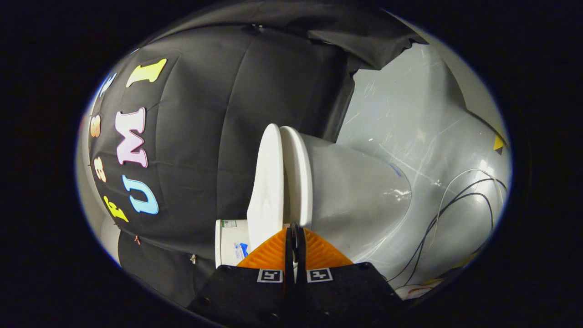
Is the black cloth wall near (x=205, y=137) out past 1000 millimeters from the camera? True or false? false
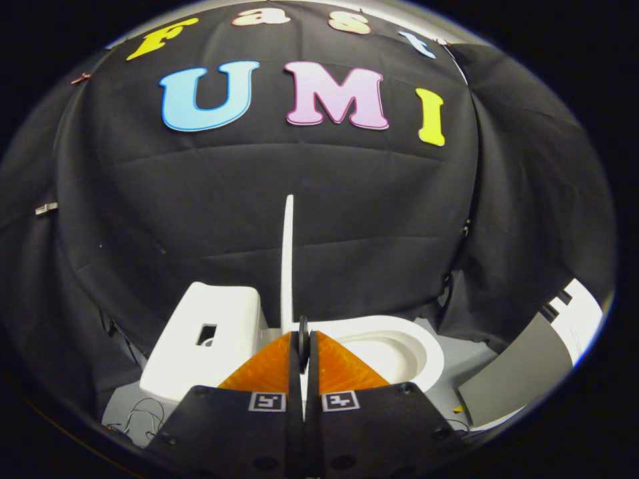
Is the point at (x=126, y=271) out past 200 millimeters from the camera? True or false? true
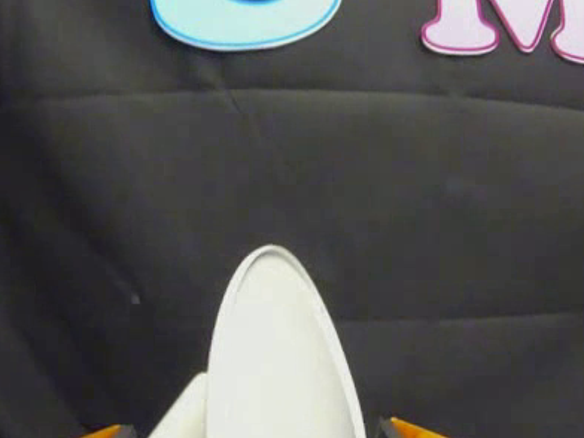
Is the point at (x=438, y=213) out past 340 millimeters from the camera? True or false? true
